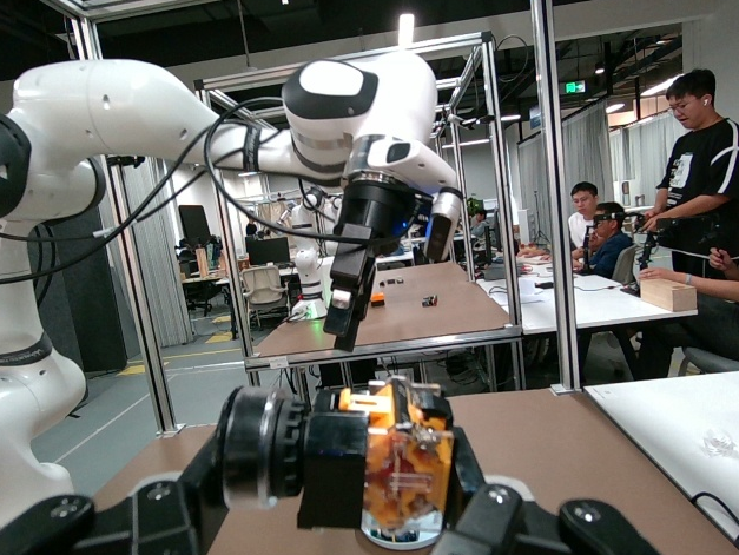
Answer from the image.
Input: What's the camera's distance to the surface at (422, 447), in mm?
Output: 125 mm
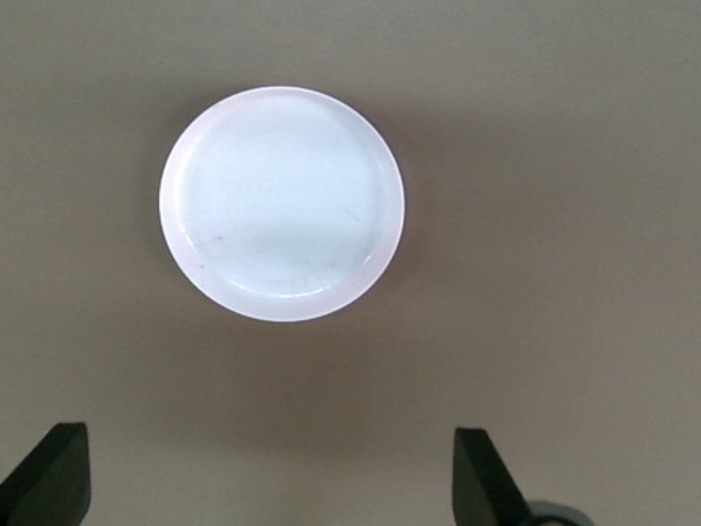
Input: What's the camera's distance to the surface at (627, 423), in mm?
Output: 566 mm
